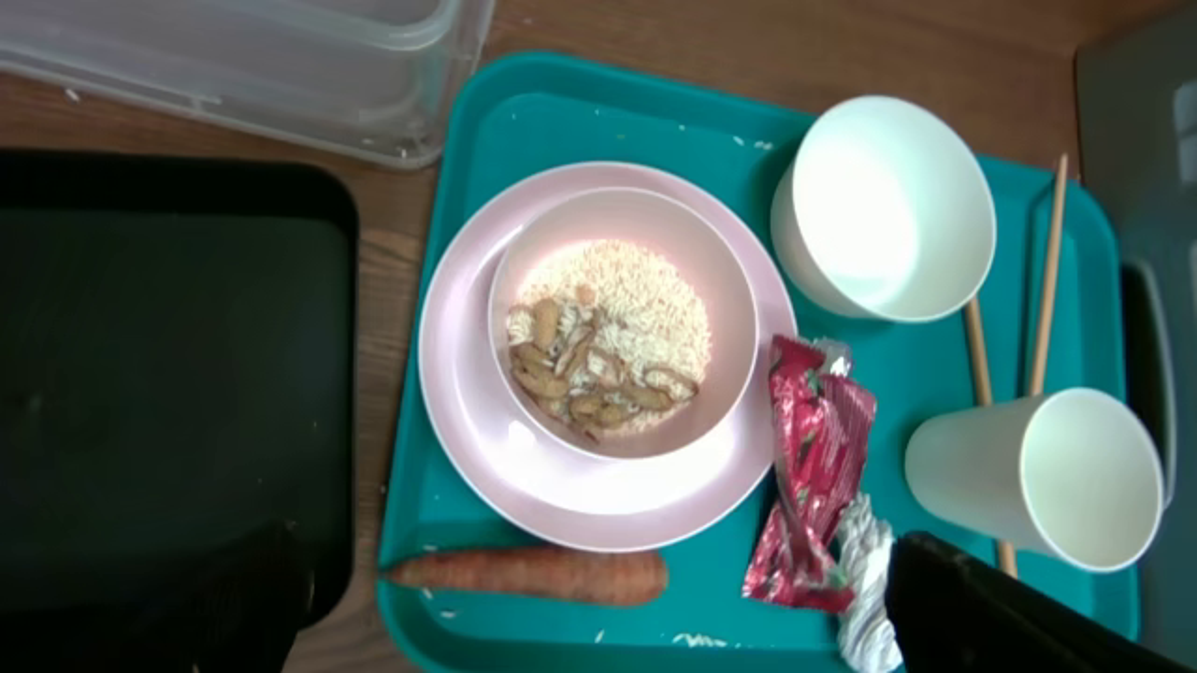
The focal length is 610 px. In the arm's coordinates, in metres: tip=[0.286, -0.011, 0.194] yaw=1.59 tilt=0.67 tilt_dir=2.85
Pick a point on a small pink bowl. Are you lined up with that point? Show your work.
Small pink bowl: at (633, 215)
Where the gripper would land if lowered straight down: (501, 483)
Offset right in the picture ≈ 0.058 m
Offset up in the picture ≈ 0.128 m
Picture right, in the arm's axes = (cos(yaw), sin(yaw)) = (cos(1.59), sin(1.59)) = (-0.019, 1.000)
Picture up, in the arm's axes = (-sin(yaw), cos(yaw)) = (-1.000, -0.019)
Move = offset right · picture right + offset up · picture up = 0.058 · (-0.019, 1.000) + 0.128 · (-1.000, -0.019) = (-0.129, 0.056) m
Target = tip + move = (0.286, -0.011) + (-0.129, 0.056) = (0.157, 0.045) m
Length of the move = √((-0.129)² + 0.056²) = 0.141 m
Lined up (within 0.02 m)? 0.141 ≥ 0.02, so no
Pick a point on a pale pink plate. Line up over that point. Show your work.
Pale pink plate: at (595, 503)
Where the gripper would land if lowered straight down: (501, 483)
Offset right in the picture ≈ 0.045 m
Offset up in the picture ≈ -0.010 m
Picture right, in the arm's axes = (cos(yaw), sin(yaw)) = (cos(1.59), sin(1.59)) = (-0.019, 1.000)
Picture up, in the arm's axes = (-sin(yaw), cos(yaw)) = (-1.000, -0.019)
Move = offset right · picture right + offset up · picture up = 0.045 · (-0.019, 1.000) + (-0.010) · (-1.000, -0.019) = (0.009, 0.045) m
Target = tip + move = (0.286, -0.011) + (0.009, 0.045) = (0.295, 0.034) m
Length of the move = √(0.009² + 0.045²) = 0.046 m
Lined up already (within 0.02 m)? 0.046 ≥ 0.02, so no
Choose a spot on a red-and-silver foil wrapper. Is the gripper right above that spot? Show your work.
Red-and-silver foil wrapper: at (825, 410)
Where the gripper would land if lowered straight down: (501, 483)
Offset right in the picture ≈ 0.145 m
Offset up in the picture ≈ 0.033 m
Picture right, in the arm's axes = (cos(yaw), sin(yaw)) = (cos(1.59), sin(1.59)) = (-0.019, 1.000)
Picture up, in the arm's axes = (-sin(yaw), cos(yaw)) = (-1.000, -0.019)
Move = offset right · picture right + offset up · picture up = 0.145 · (-0.019, 1.000) + 0.033 · (-1.000, -0.019) = (-0.036, 0.144) m
Target = tip + move = (0.286, -0.011) + (-0.036, 0.144) = (0.250, 0.133) m
Length of the move = √((-0.036)² + 0.144²) = 0.148 m
Lined up (within 0.02 m)? 0.148 ≥ 0.02, so no
